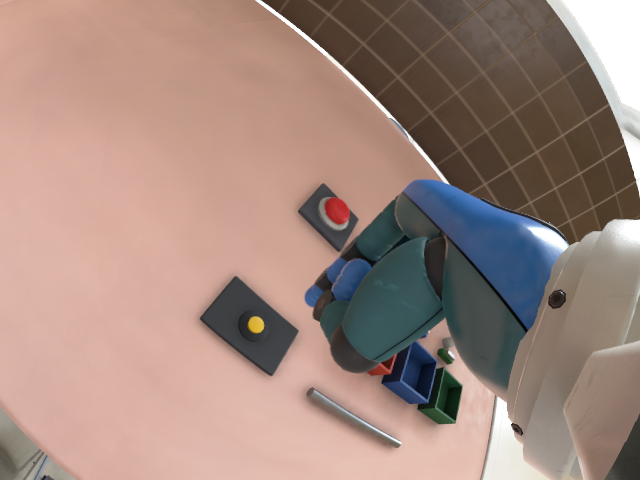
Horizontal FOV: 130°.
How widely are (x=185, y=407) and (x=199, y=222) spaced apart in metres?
0.183

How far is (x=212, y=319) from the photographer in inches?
9.43

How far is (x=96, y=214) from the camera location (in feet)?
0.687

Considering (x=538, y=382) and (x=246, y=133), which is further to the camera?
(x=246, y=133)

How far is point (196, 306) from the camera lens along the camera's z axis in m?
0.241

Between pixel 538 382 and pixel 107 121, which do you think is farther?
pixel 107 121

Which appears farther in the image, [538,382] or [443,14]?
[443,14]

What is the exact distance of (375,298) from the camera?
0.088m

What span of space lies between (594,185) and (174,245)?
1.063 meters

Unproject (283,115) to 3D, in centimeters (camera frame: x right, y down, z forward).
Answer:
(-6.2, -21.2, 44.7)

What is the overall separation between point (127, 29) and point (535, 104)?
0.955 metres

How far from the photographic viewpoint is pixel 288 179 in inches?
15.23

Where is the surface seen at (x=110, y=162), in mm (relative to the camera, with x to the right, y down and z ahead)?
(-223, -83, 235)

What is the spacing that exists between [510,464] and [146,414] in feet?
2.594

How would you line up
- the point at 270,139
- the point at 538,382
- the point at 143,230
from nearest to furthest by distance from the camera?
1. the point at 538,382
2. the point at 143,230
3. the point at 270,139

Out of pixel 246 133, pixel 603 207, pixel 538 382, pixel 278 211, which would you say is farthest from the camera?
pixel 603 207

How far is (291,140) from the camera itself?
0.429m

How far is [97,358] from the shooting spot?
16.5 cm

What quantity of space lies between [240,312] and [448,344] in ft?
1.213

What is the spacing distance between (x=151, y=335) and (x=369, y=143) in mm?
548

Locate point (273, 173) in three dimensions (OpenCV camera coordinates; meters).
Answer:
(-0.063, -0.091, 0.374)

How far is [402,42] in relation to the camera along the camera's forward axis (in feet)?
2.036

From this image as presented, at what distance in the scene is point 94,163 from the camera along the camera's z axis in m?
0.222
